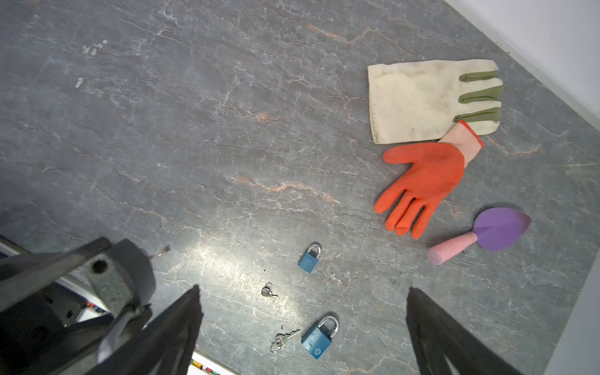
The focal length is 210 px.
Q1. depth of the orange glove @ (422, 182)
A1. 35.5 centimetres.

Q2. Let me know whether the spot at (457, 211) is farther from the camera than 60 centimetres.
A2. No.

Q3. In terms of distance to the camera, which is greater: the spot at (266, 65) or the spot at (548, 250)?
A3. The spot at (548, 250).

